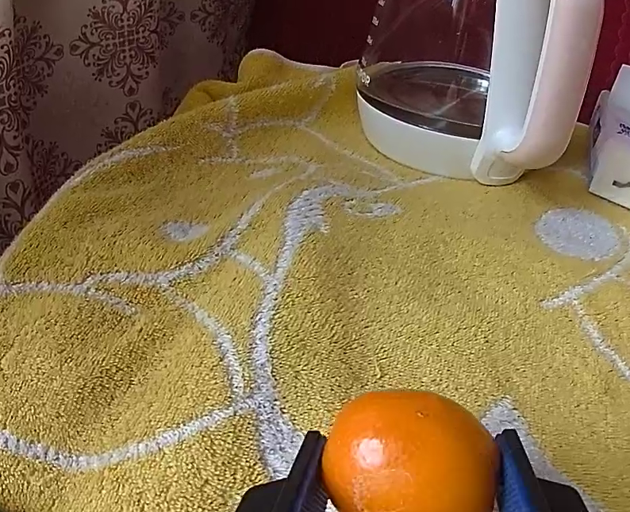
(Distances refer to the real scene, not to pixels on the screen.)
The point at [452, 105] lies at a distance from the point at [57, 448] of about 277 mm.
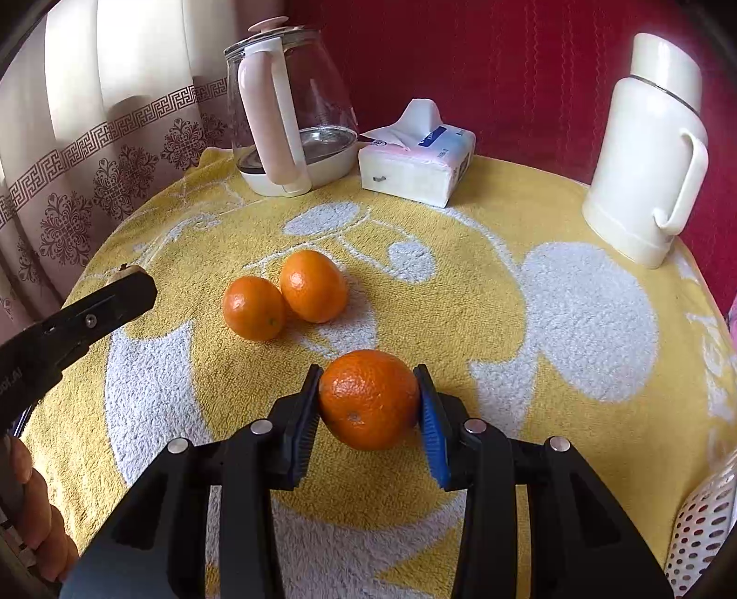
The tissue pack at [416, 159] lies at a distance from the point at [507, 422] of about 220 mm.
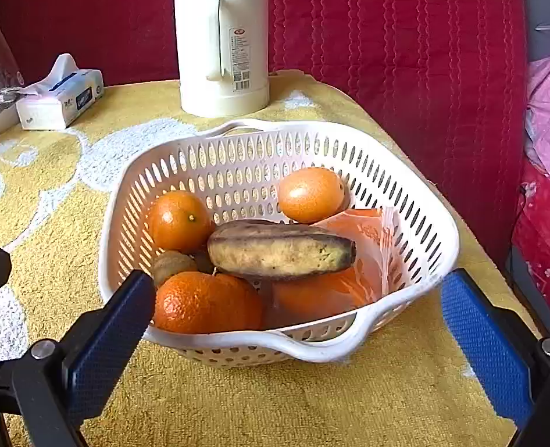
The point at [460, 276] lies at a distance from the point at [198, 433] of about 137 mm.
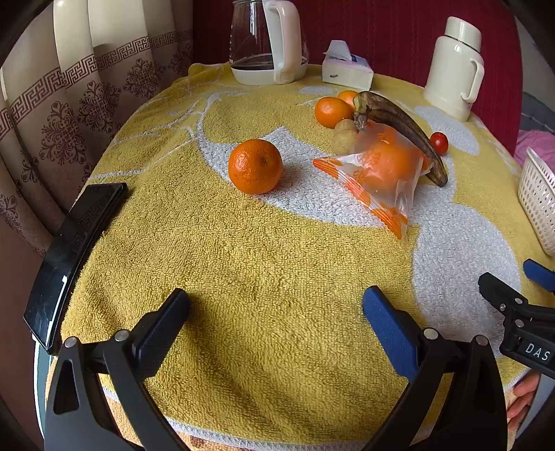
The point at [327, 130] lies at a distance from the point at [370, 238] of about 140 mm.
